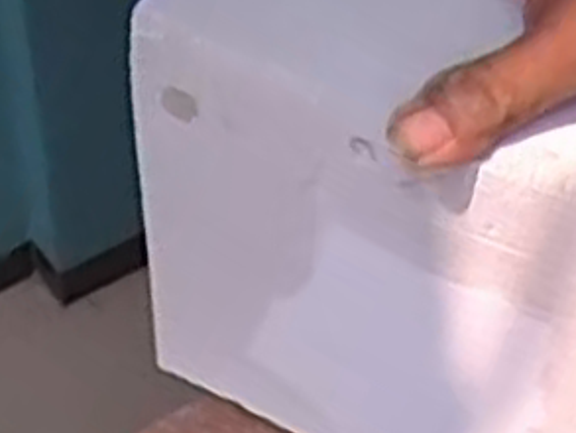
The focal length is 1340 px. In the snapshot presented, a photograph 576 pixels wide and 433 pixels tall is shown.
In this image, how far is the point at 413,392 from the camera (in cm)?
50.8

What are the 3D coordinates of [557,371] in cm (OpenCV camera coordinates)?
(9.2, 5.3, 45.5)

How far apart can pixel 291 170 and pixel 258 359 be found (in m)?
0.12

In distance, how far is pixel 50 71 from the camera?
2.56 metres

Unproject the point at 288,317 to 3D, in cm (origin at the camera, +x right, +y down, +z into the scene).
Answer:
(0.0, 3.8, 51.1)

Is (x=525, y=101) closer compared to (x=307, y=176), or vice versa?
(x=525, y=101)

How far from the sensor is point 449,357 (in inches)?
19.00

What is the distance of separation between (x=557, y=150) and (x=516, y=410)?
4.67 inches

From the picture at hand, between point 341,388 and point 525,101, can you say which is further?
point 341,388

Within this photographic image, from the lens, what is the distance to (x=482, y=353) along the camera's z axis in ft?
1.54

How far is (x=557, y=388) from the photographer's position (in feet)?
1.52

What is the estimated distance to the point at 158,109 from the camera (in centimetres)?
46.1

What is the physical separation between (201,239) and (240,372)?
0.08 metres

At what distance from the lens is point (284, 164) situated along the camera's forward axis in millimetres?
449

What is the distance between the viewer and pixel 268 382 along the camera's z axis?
0.55 metres

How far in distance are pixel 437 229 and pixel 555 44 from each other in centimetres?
7.9

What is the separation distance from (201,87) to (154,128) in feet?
0.11

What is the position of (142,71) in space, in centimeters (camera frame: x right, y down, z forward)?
(-4.8, -4.8, 45.0)

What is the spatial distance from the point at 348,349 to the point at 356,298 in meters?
0.03

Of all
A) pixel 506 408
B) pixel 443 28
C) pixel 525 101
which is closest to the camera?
pixel 525 101

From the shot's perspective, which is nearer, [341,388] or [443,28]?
[443,28]

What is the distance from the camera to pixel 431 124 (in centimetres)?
39.1

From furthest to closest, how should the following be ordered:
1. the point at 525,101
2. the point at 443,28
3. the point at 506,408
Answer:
the point at 506,408 → the point at 443,28 → the point at 525,101
